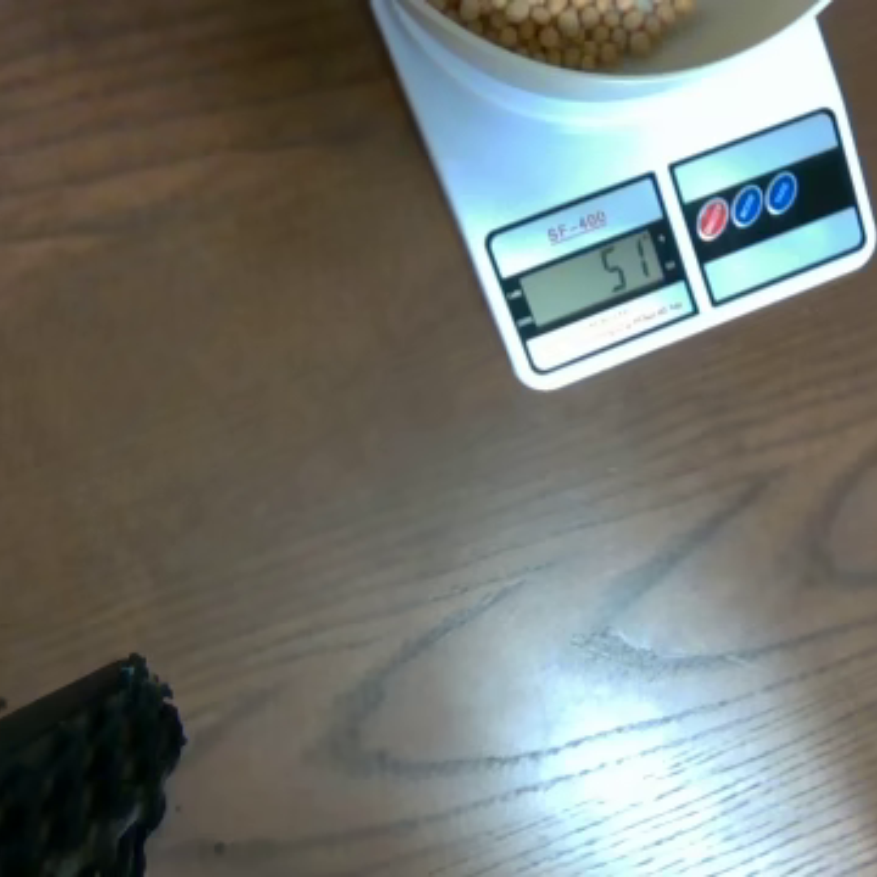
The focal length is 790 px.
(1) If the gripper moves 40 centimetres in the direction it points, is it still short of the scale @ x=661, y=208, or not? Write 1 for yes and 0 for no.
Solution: 0
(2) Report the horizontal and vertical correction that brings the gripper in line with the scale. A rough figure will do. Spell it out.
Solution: Four centimetres to the right, two centimetres up.
